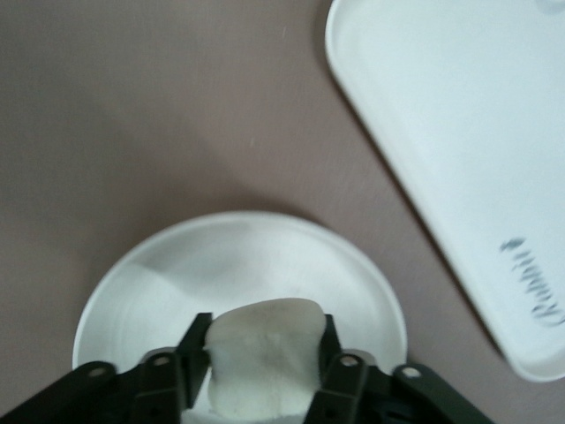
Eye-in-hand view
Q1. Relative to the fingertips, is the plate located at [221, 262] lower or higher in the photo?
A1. higher

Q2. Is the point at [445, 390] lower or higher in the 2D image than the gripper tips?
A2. lower

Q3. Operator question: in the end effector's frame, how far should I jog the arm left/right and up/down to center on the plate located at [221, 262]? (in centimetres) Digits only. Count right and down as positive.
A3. -2.8, -3.1

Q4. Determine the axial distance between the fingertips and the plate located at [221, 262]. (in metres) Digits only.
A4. 0.042

